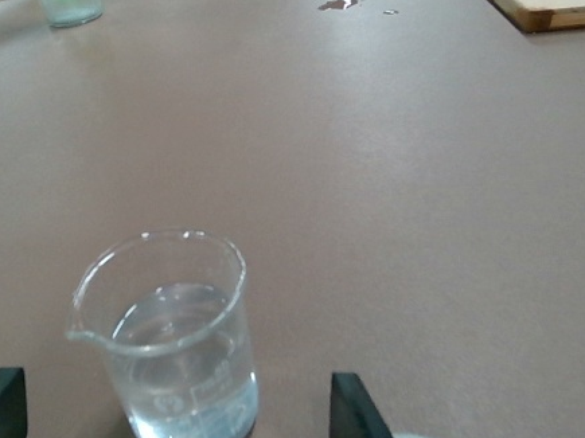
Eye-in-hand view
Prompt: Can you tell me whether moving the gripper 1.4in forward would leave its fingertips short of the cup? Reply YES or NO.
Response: NO

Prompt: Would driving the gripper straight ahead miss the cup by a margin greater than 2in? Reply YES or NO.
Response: NO

